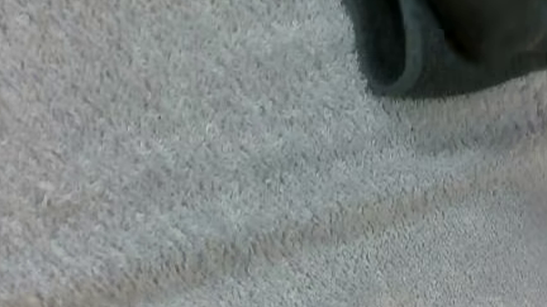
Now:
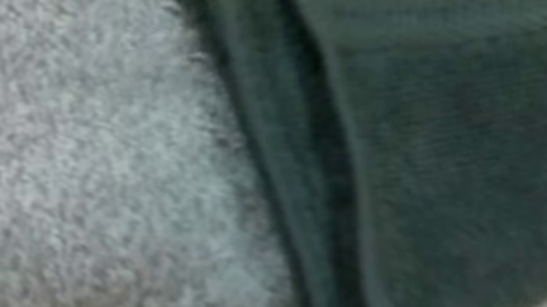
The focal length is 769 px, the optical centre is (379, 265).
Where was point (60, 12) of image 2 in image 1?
out of view
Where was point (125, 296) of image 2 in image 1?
[261, 14]
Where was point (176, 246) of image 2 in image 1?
out of view
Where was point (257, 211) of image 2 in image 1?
out of view
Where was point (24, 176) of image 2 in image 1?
out of view
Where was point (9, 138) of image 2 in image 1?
out of view
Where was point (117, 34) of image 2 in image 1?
out of view
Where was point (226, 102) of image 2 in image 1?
out of view
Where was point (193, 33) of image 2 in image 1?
out of view
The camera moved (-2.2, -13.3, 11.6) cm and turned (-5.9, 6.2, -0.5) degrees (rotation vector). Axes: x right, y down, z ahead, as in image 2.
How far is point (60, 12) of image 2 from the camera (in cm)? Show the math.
In image 1: out of view, so can't triangulate
Depth ≈ 15.7 cm
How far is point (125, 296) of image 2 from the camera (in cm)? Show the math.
In image 1: (261, 14)
Lens distortion: small
With the camera's turn undone = (261, 14) rotated by (5.9, -6.2, 0.5) degrees = (170, -86)
Parallax in y = -86 - 296 = -382 px
Pixels from centre = -86 - 265 = -351 px
Depth = (focal length · move down - pixels from centre · move ahead) / parallax = (769 · (-13.3) - (-351) · 11.6) / (-382) = (-10227.7 - (-4071.6)) / (-382) = -6156.1 / (-382) = 16.1 cm
